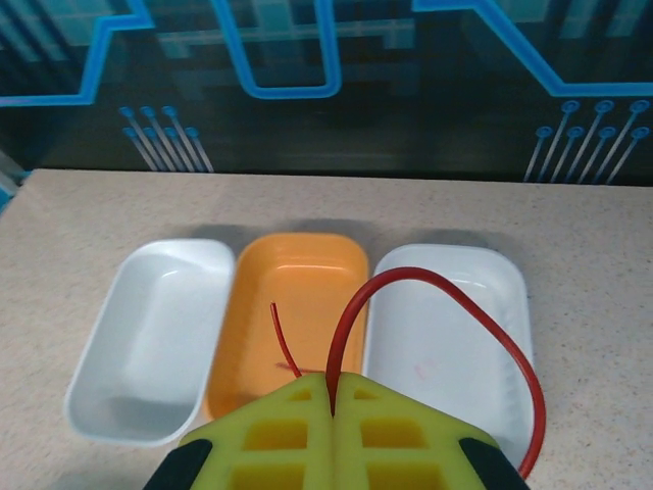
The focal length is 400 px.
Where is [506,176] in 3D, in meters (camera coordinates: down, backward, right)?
(-0.107, -0.584, 0.262)

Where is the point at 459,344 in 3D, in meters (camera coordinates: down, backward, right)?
(0.111, -0.465, 0.154)

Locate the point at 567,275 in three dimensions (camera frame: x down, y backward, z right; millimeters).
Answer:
(32, -493, 299)

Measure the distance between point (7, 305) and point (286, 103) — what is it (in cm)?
51.0

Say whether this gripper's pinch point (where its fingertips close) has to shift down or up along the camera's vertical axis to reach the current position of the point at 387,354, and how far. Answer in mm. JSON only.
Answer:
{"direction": "down", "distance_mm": 90}

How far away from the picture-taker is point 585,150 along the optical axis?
52.3 centimetres

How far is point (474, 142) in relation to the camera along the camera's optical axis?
0.543 m

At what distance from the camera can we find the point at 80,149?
0.690 m

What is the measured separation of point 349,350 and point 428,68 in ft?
1.131

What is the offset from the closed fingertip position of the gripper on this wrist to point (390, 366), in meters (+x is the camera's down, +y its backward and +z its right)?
(0.102, -0.370, 0.071)

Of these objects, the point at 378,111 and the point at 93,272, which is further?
the point at 93,272

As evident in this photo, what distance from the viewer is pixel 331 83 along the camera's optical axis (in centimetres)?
50.3

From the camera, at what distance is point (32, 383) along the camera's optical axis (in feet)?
1.701

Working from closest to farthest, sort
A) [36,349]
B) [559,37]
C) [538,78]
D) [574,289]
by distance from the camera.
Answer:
[559,37] → [538,78] → [574,289] → [36,349]

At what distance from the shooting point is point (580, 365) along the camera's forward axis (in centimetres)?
43.7

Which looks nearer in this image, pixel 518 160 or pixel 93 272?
pixel 518 160

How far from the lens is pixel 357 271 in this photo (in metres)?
0.510

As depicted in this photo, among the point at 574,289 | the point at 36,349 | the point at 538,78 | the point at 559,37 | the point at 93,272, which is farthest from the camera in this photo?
the point at 93,272

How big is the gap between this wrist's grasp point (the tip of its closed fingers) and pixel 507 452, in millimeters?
393

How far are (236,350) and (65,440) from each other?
23.0 centimetres

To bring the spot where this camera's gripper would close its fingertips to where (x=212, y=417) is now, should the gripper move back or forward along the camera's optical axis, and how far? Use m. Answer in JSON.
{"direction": "forward", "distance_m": 0.310}

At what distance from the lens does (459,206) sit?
570 mm

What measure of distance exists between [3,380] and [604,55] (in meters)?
0.825

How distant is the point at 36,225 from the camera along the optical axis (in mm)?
671

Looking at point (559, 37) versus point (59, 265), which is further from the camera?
point (59, 265)

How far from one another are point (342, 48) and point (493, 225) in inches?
11.90

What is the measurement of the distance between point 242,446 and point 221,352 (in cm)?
40.6
